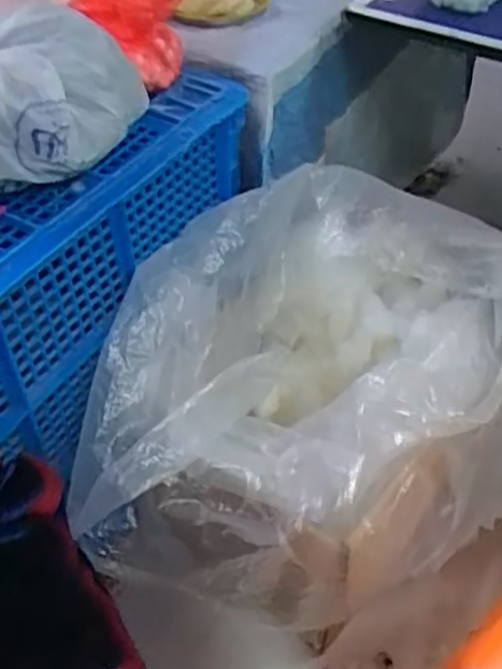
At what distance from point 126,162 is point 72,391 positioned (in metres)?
0.24

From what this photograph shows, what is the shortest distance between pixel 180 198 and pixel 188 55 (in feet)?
0.61

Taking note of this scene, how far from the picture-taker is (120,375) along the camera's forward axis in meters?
0.67

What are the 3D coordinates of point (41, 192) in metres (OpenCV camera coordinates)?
(-0.194, -0.131, 0.644)

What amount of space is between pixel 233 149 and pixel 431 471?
1.346ft

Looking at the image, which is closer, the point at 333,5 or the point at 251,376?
the point at 251,376

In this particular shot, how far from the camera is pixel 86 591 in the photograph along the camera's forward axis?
355 mm

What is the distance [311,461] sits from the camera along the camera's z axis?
674 mm

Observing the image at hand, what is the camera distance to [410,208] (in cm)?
81.8

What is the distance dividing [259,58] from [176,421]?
1.403ft

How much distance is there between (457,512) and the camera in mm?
756

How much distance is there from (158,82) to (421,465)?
0.47 meters

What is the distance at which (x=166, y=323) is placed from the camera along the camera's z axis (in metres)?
0.68

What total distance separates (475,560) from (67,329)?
0.63 meters

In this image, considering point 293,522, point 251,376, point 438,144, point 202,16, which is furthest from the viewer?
point 438,144

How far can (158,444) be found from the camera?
2.131 feet

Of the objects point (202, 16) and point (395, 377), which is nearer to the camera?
point (395, 377)

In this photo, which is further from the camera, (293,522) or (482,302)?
(482,302)

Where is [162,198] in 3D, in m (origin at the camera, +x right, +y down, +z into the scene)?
(-0.091, -0.141, 0.725)

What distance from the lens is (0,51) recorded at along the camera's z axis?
566 millimetres

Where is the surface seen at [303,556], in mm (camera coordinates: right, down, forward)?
(48, 206, 666)

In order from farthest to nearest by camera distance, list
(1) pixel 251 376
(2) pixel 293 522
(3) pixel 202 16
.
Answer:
(3) pixel 202 16 → (1) pixel 251 376 → (2) pixel 293 522

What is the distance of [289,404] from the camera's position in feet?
2.91
